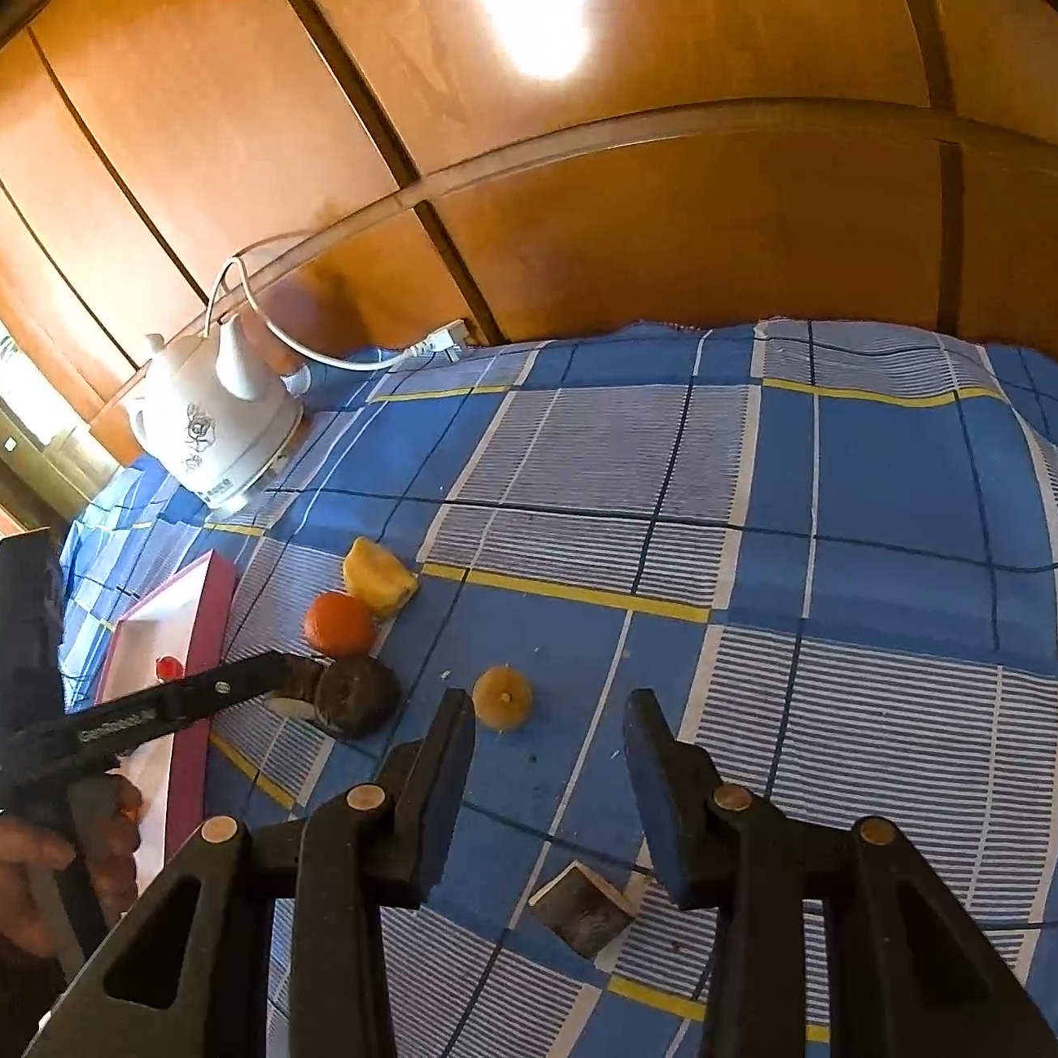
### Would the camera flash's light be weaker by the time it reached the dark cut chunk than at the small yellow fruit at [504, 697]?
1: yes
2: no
2

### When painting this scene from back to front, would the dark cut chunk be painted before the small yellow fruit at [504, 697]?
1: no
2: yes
1

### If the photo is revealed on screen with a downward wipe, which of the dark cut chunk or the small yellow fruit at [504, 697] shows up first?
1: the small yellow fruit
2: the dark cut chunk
1

